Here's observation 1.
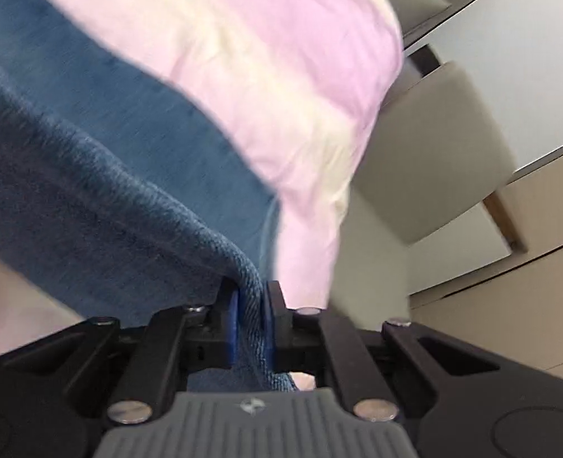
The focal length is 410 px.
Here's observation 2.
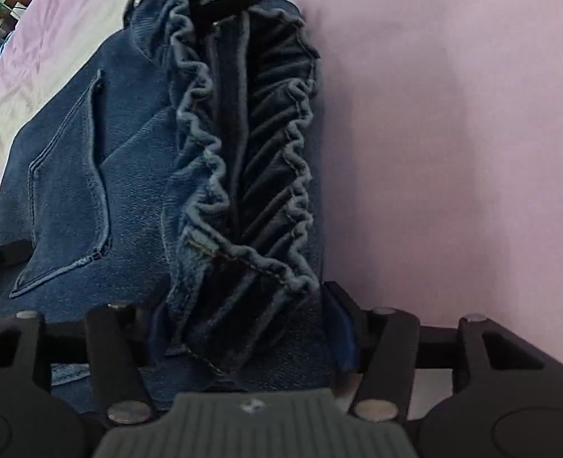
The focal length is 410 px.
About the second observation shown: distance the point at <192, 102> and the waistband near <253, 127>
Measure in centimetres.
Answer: 2.4
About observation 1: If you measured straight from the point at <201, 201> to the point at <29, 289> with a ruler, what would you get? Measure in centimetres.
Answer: 19.6
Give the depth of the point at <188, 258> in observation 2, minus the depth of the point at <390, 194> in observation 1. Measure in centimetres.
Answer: -101.1
